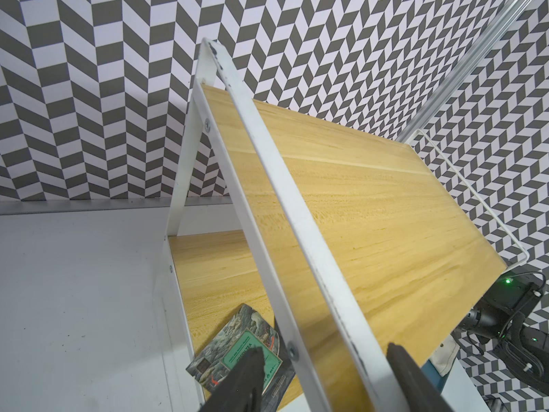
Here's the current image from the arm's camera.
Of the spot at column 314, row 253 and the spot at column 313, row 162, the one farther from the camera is the spot at column 313, row 162.
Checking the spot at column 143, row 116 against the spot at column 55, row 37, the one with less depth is the spot at column 55, row 37.
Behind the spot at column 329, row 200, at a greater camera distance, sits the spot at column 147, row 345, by 17.8 cm.
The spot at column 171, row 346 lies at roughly 34.5 cm from the camera.
